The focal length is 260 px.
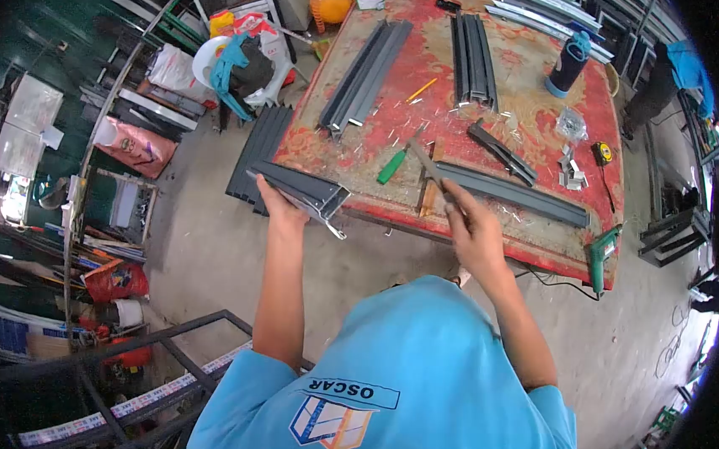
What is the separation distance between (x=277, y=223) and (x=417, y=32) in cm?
92.4

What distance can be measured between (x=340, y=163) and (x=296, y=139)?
0.18 m

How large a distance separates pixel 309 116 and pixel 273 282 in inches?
24.44

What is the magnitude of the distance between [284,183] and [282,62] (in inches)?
54.13

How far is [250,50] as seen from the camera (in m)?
1.23

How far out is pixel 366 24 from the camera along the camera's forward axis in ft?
2.77

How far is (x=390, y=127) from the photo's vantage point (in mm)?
747

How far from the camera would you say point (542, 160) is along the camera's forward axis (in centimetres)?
62.9

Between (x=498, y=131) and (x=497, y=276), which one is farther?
(x=498, y=131)

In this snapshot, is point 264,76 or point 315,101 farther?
point 264,76

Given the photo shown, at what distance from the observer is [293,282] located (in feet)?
1.30

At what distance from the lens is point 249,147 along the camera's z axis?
1.13 m

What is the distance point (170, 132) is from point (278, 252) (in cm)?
241.8

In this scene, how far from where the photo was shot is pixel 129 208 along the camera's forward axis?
1.98m

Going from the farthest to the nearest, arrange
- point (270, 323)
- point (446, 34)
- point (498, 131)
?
point (446, 34) > point (498, 131) > point (270, 323)

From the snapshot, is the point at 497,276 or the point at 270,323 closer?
the point at 497,276

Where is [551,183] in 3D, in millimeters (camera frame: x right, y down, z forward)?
(589, -118, 620)

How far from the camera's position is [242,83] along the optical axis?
1.22m

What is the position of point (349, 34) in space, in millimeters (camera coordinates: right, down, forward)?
(-21, -754, 826)

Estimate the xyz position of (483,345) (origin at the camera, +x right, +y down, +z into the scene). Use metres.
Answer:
(0.170, 0.163, 0.292)

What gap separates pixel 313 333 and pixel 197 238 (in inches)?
46.09

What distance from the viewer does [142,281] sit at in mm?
1793

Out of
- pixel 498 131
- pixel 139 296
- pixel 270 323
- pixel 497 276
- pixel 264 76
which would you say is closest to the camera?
pixel 497 276
